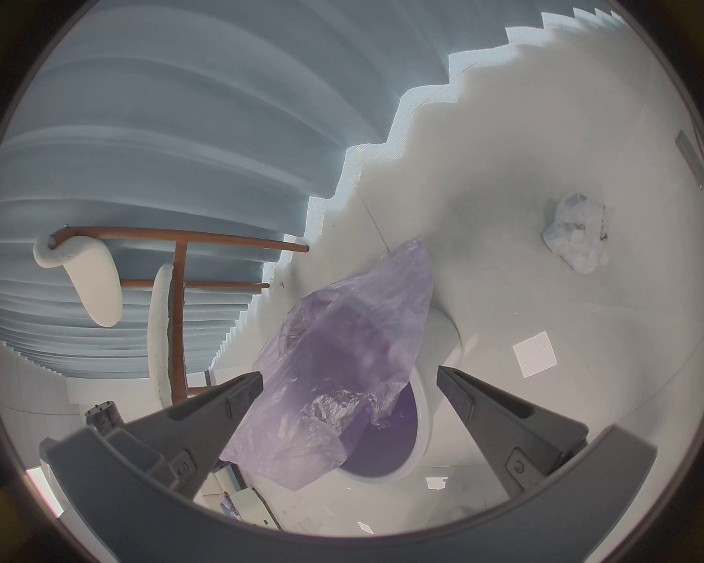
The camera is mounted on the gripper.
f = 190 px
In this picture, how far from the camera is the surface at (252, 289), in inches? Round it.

The depth is 32 in.

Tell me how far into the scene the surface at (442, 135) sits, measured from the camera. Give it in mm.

Looks like 342 mm.

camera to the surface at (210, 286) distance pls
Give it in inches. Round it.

That's 26 in.

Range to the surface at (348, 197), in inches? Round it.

About 21 in.

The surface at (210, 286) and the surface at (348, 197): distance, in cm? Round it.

About 63 cm, straight-line.

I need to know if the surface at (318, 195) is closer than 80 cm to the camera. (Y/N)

Y

